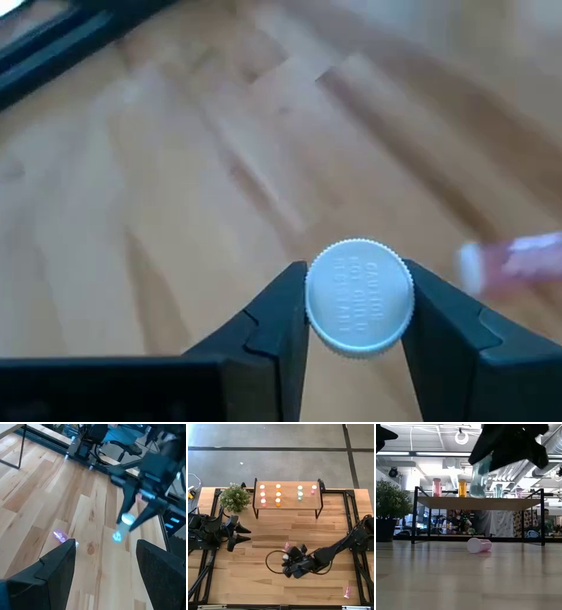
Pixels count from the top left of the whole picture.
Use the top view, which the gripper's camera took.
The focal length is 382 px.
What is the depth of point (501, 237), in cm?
23.2
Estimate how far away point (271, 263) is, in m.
0.259
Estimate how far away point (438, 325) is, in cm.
7.4
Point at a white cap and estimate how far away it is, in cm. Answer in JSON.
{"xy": [359, 297], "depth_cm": 8.8}
